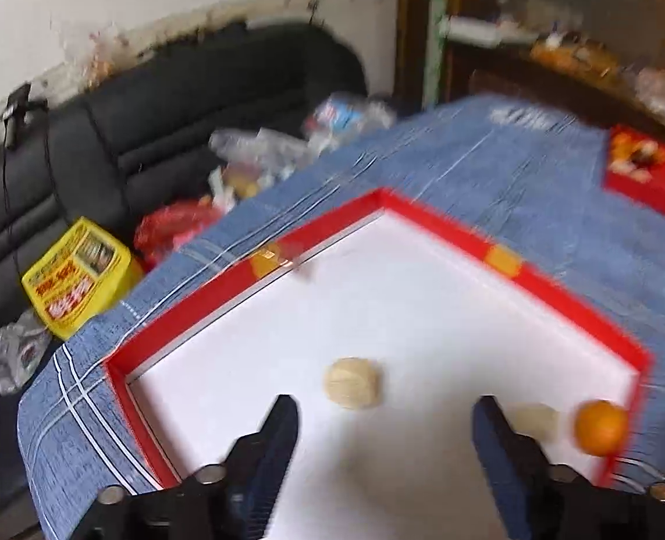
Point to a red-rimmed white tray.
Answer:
(516, 265)

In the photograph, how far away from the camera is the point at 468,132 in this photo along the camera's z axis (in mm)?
460

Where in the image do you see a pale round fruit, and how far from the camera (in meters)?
[351, 382], 0.180 meters

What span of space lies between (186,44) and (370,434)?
1.213m

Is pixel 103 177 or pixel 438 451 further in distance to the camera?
pixel 103 177

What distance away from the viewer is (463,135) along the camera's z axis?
0.452 meters

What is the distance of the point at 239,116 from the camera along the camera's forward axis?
3.292 feet

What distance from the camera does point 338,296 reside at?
25.2 centimetres

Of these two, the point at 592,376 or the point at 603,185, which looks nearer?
the point at 592,376

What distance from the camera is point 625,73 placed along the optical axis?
567 millimetres

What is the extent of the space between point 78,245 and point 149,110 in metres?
0.421

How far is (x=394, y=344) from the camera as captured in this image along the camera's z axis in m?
0.219

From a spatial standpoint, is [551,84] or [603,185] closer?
[603,185]

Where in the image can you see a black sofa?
(57,172)

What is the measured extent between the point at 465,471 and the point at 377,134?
409mm

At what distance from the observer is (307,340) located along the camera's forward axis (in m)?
0.226

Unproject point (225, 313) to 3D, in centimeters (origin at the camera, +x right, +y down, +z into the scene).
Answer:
(-7.7, 3.0, 24.6)

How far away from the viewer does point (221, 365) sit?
0.216m

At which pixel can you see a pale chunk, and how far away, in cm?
(537,418), 15.0 cm

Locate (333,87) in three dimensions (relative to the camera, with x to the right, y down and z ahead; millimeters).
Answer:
(-13, -623, 1111)

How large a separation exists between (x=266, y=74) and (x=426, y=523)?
116.9 centimetres
